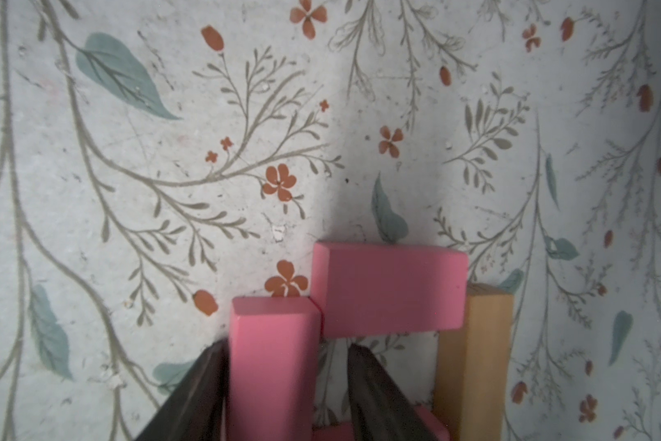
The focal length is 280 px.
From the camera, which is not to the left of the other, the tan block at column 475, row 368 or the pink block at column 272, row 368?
the tan block
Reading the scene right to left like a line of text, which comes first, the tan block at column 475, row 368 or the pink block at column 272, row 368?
the tan block
